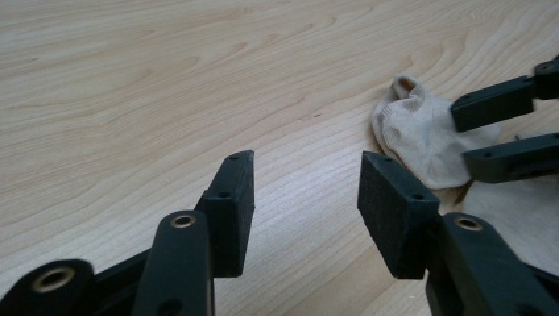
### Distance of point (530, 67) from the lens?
11.4 inches

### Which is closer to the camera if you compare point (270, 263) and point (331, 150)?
Point (270, 263)

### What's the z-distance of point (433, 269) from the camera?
2.8 inches

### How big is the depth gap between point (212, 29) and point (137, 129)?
3.6 inches

